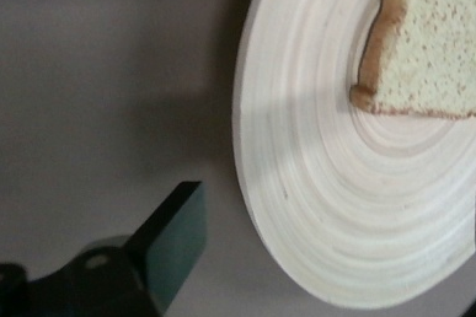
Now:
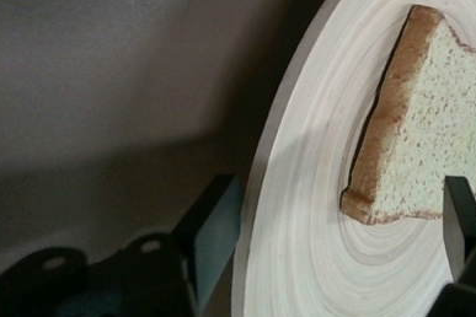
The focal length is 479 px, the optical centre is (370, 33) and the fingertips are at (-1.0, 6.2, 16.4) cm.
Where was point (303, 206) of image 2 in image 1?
[306, 91]
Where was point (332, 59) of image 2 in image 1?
out of view
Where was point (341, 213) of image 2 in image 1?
[351, 104]
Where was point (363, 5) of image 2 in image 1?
out of view
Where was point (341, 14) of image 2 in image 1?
out of view
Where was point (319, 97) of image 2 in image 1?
out of view
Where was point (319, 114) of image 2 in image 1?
[312, 14]
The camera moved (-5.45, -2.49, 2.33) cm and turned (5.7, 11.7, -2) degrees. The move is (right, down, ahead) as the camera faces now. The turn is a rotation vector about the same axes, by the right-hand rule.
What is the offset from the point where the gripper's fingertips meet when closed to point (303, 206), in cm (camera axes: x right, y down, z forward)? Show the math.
In image 1: (306, 91)
Lens distortion: small
Without the rotation = (306, 91) rotated by (-5.7, -11.7, 2) degrees = (197, 140)
Disparity in x = 197 - 303 = -106 px
Pixels from centre = 197 - 370 = -173 px
Depth = (focal length * move right - pixels from centre * move ahead) / disparity = (479 * (-5.45) - (-173) * 2.33) / (-106) = (-2610.55 - (-403.09)) / (-106) = -2207.46 / (-106) = 20.8 cm
Right of the camera = (x - centre x) * depth / focal length = (303 - 370) * 20.8 / 479 = -2.9 cm
Down from the camera = (y - centre y) * depth / focal length = (206 - 33) * 20.8 / 479 = 7.5 cm
Offset = (right, down, depth) - fingertips = (-2.9, 7.5, 20.8) - (-1.0, 6.2, 16.4) = (-1.9, 1.3, 4.4) cm
Would the fingertips close on that exact spot? no
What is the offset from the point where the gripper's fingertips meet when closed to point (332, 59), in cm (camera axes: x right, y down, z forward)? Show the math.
In image 1: out of view, so can't triangulate
Depth by eye ~ 19.2 cm
Right of the camera = (x - centre x) * depth / focal length = (332 - 370) * 19.2 / 479 = -1.5 cm
Down from the camera = (y - centre y) * depth / focal length = (59 - 33) * 19.2 / 479 = 1.0 cm
Offset = (right, down, depth) - fingertips = (-1.5, 1.0, 19.2) - (-1.0, 6.2, 16.4) = (-0.5, -5.2, 2.8) cm
Would the fingertips close on that exact spot? no
